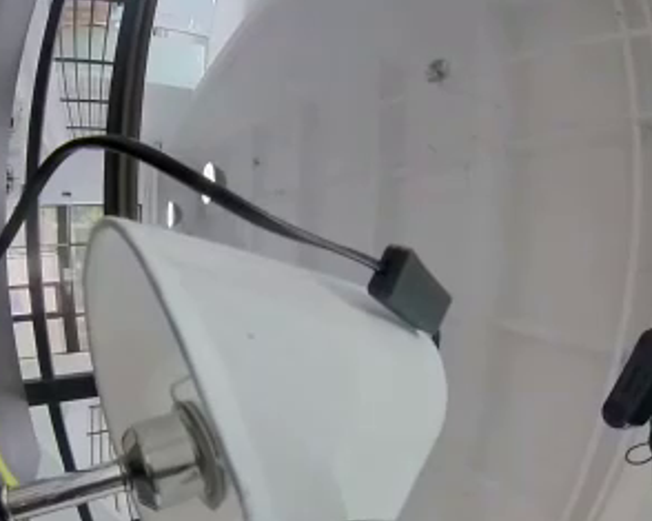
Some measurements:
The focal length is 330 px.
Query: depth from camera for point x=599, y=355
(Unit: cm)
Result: around 183.9 centimetres
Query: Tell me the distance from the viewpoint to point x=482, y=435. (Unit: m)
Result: around 2.362 metres
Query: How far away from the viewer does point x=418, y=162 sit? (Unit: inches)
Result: around 118.5 inches
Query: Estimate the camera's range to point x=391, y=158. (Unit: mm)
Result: around 3216 millimetres
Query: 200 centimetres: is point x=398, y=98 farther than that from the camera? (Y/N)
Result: Y
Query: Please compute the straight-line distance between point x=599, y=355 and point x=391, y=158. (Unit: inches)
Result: around 92.5 inches
